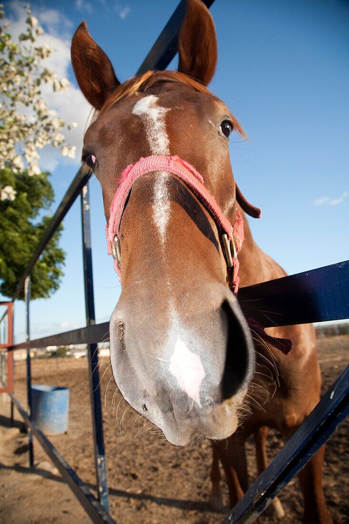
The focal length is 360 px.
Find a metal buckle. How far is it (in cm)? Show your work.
Pixel: (229, 249)
Endpoints: (231, 267), (232, 227)
Span in pixels = √((232 − 231)² + (267 − 227)²) = 40 px
Physical span ≈ 6.1 cm
Distance = focal length × physical span / span in pixels = 360 × 6.1 / 40 = 54.9 cm
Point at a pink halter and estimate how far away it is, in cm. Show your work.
Pixel: (209, 203)
Endpoints: (129, 166), (291, 343)
Span in pixels = √((291 − 129)² + (343 − 166)²) = 240 px
Physical span ≈ 37.2 cm
Distance = focal length × physical span / span in pixels = 360 × 37.2 / 240 = 55.8 cm
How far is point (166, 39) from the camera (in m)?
0.791
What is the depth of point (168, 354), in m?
0.394
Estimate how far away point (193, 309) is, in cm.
40.7
